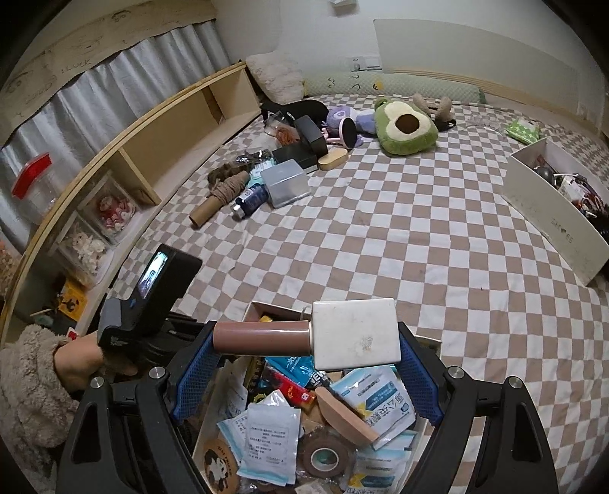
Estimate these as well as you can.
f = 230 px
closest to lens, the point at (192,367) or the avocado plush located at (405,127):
the point at (192,367)
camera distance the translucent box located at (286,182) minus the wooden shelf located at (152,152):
-256mm
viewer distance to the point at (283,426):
209mm
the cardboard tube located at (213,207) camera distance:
570mm
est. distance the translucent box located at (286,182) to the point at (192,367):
491mm
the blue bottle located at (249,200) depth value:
535mm
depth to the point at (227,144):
835mm
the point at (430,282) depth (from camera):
339mm
